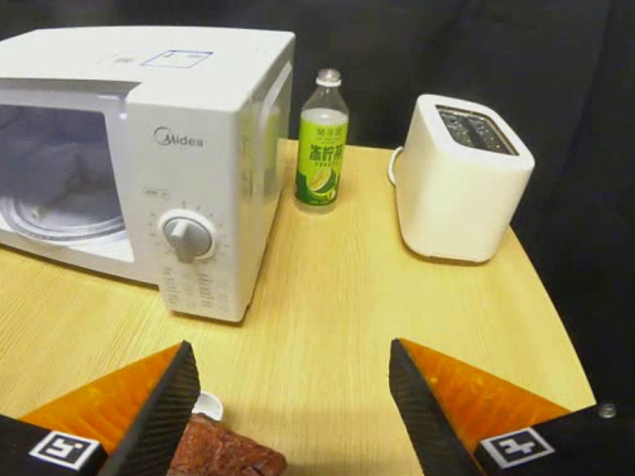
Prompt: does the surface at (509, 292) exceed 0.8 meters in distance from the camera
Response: no

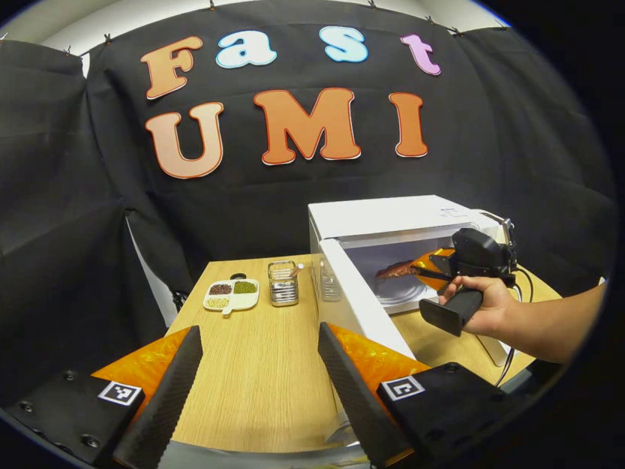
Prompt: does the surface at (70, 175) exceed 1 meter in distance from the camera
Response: no

